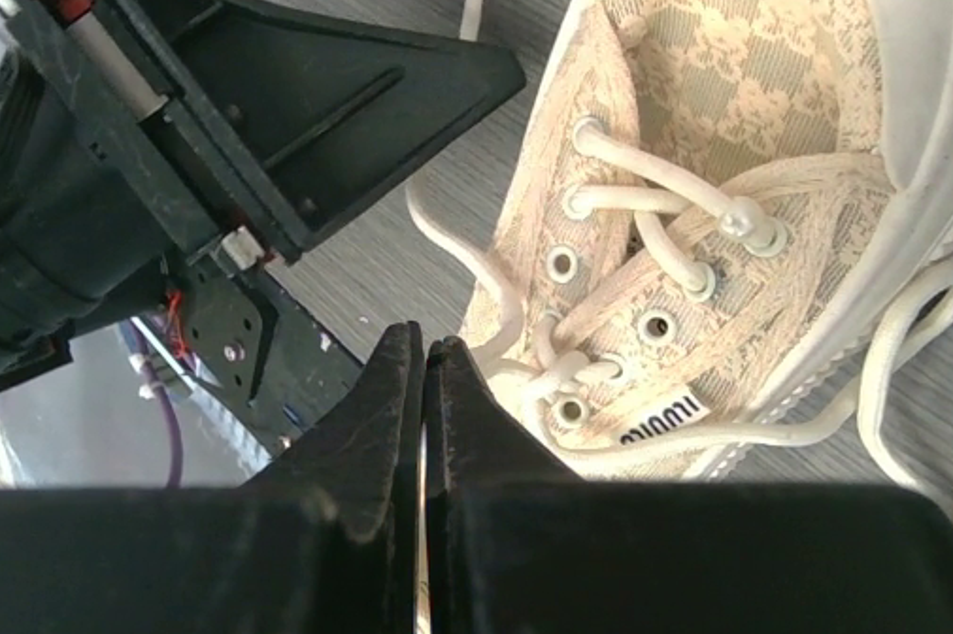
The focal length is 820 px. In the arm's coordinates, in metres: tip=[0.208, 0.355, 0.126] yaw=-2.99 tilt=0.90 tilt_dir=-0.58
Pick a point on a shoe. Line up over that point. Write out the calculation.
Shoe: pixel (804, 63)
Where the gripper would land: (595, 275)
Offset right in the picture: about 0.036 m
Offset up in the picture: about 0.049 m
Picture right, in the arm's axes = (cos(yaw), sin(yaw)) = (cos(-2.99), sin(-2.99)) = (-0.989, -0.151)
Picture up, in the arm's axes = (-sin(yaw), cos(yaw)) = (0.151, -0.989)
Move = offset right * picture right + offset up * picture up = 0.036 * (-0.989, -0.151) + 0.049 * (0.151, -0.989) = (-0.028, -0.054) m
Target = tip + move = (0.208, 0.355) + (-0.028, -0.054) = (0.180, 0.301) m
Distance to move = sqrt((-0.028)^2 + (-0.054)^2) = 0.061 m
Lined up before moving (within 0.02 m)? 0.061 >= 0.02, so no
